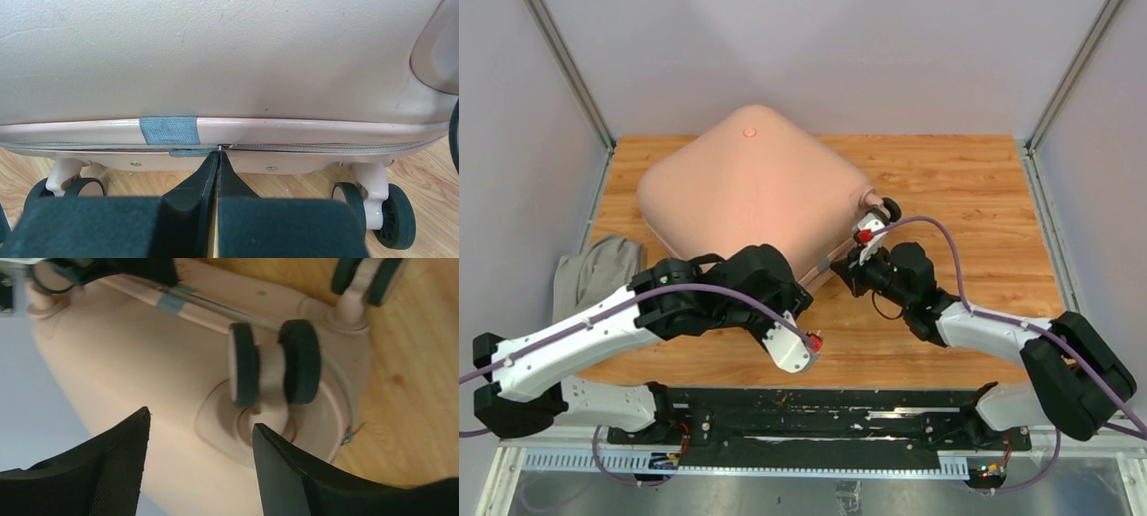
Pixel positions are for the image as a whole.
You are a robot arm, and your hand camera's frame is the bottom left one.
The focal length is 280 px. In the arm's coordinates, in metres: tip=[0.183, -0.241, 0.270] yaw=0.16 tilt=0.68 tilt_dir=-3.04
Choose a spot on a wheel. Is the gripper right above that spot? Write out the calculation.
Wheel: pixel (274, 363)
Spot straight below the gripper: (250, 374)
Offset right in the image ≈ 0.007 m
Offset up in the image ≈ 0.001 m
Image right, in the arm's axes = (cos(yaw), sin(yaw)) = (cos(0.16), sin(0.16)) = (0.987, 0.159)
Image up, in the arm's axes = (-sin(yaw), cos(yaw)) = (-0.159, 0.987)
Move = offset right × image right + offset up × image up = 0.007 × (0.987, 0.159) + 0.001 × (-0.159, 0.987) = (0.007, 0.002) m
Target = tip + move = (0.183, -0.241) + (0.007, 0.002) = (0.190, -0.239) m
Distance to move = √(0.007² + 0.002²) = 0.007 m
Lined up (within 0.02 m)? 0.007 < 0.02, so yes
